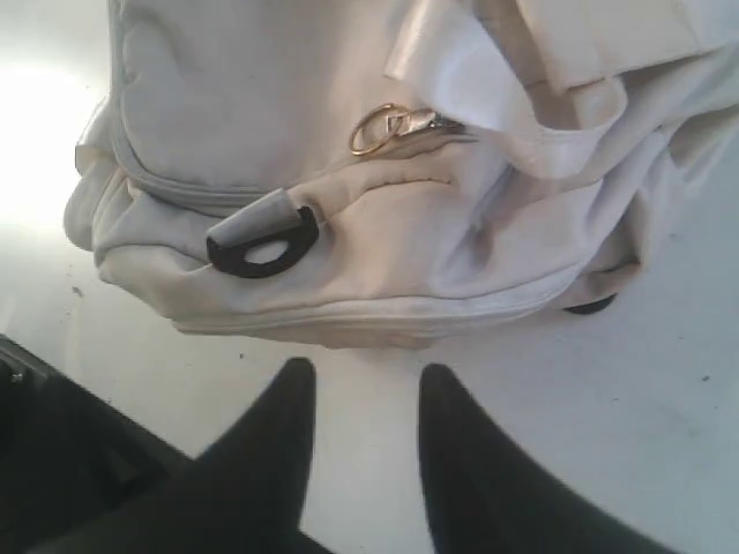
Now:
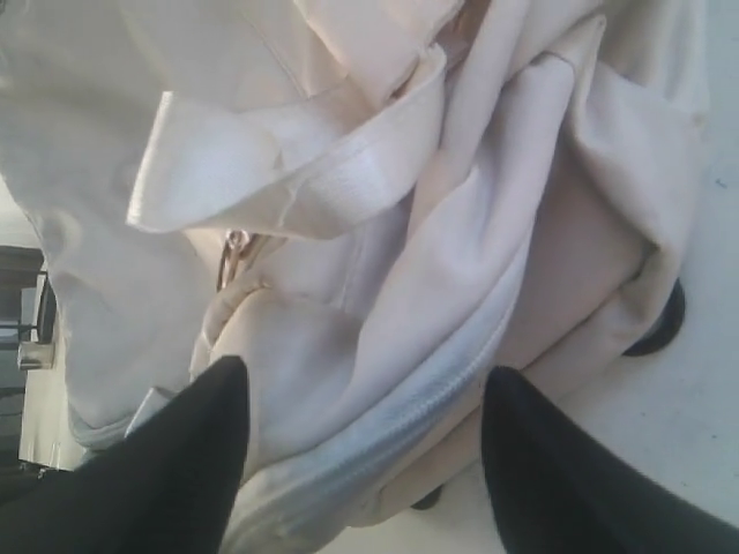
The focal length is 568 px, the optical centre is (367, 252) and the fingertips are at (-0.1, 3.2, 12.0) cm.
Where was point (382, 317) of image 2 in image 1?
[518, 239]
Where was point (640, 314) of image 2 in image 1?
[597, 292]
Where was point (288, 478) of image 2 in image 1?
[440, 310]
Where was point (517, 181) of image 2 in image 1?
[617, 199]
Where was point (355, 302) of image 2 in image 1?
[481, 216]
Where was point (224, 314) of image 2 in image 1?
[393, 179]
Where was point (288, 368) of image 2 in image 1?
[448, 245]
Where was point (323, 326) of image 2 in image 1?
[469, 225]
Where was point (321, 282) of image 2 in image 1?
[475, 194]
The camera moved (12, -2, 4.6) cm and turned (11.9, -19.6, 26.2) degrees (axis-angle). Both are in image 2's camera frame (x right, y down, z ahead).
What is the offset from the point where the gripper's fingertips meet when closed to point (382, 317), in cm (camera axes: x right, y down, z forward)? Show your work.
In image 1: (518, 239)
Lens distortion: small
With the camera's turn undone = (518, 239) rotated by (-11.9, 19.6, -26.2) degrees = (754, 236)
Disparity in x = 754 − 382 = 372 px
Pixels from centre = 754 − 367 = 387 px
Depth = (focal length × move right − pixels from centre × move ahead) / disparity = (568 × 12 − 387 × 4.6) / 372 = (6816 − 1780.2) / 372 = 5035.8 / 372 = 13.5 cm
Right of the camera = (x − centre x) × depth / focal length = (382 − 367) × 13.5 / 568 = 0.4 cm
Down from the camera = (y − centre y) × depth / focal length = (317 − 252) × 13.5 / 568 = 1.5 cm
From the fingertips = (right, down, depth) − fingertips = (0.4, 1.5, 13.5) − (-0.1, 3.2, 12.0) = (0.5, -1.7, 1.5) cm
Would the fingertips close on that exact spot? no
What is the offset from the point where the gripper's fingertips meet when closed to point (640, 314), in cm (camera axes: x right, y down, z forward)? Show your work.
In image 1: (597, 292)
Lens distortion: small
With the camera's turn undone = (597, 292) rotated by (-11.9, 19.6, -26.2) degrees = (895, 247)
Disparity in x = 895 − 640 = 255 px
Pixels from centre = 895 − 367 = 528 px
Depth = (focal length × move right − pixels from centre × move ahead) / disparity = (568 × 12 − 528 × 4.6) / 255 = (6816 − 2428.8) / 255 = 4387.2 / 255 = 17.2 cm
Right of the camera = (x − centre x) × depth / focal length = (640 − 367) × 17.2 / 568 = 8.3 cm
Down from the camera = (y − centre y) × depth / focal length = (314 − 252) × 17.2 / 568 = 1.9 cm
From the fingertips = (right, down, depth) − fingertips = (8.3, 1.9, 17.2) − (-0.1, 3.2, 12.0) = (8.4, -1.3, 5.2) cm
Would the fingertips close on that exact spot? no
